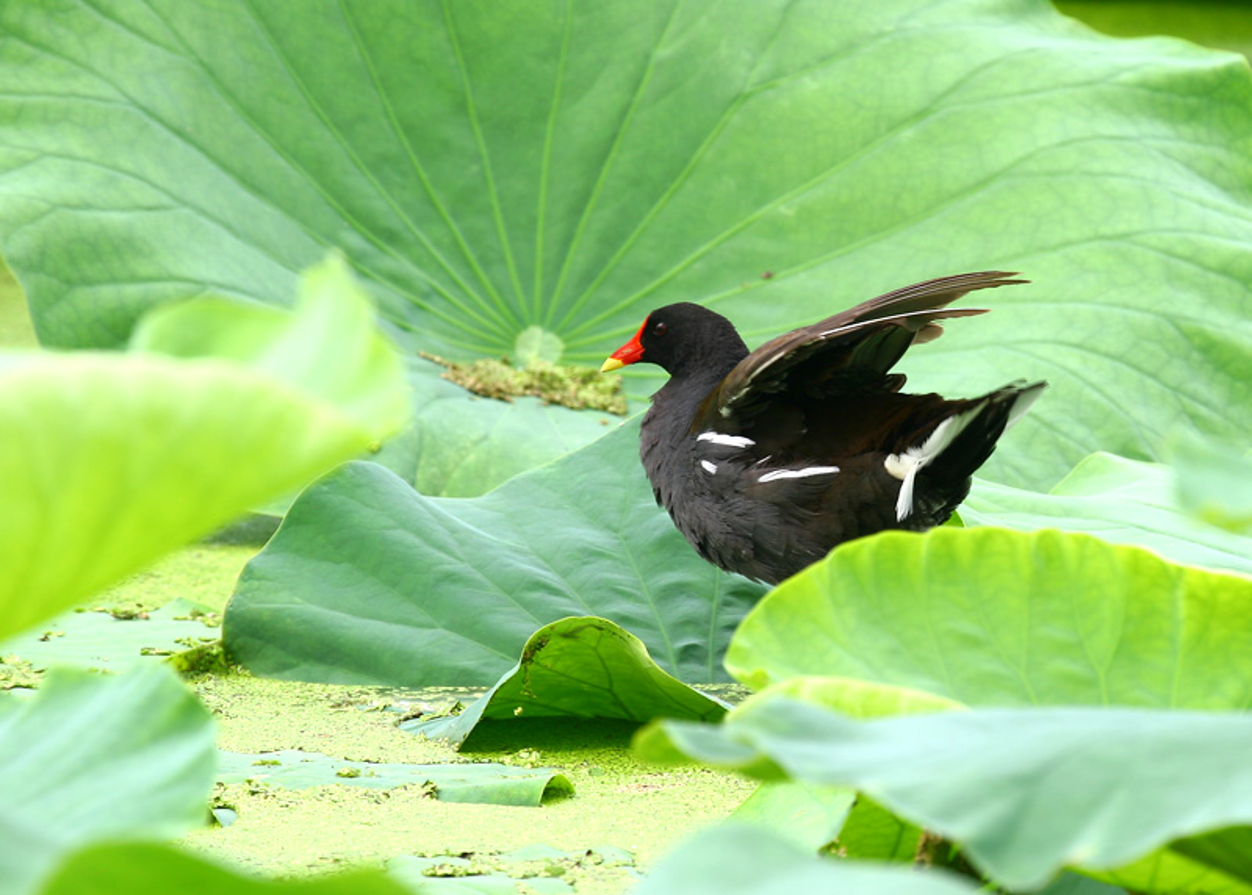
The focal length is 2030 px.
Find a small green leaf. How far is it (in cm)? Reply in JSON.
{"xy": [579, 684], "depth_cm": 111.4}
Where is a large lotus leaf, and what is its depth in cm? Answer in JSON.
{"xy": [478, 575], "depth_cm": 123.3}
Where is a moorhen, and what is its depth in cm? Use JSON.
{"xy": [811, 427], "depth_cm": 126.3}
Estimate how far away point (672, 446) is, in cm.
131.4
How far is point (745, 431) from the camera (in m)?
1.287
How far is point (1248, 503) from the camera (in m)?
0.603
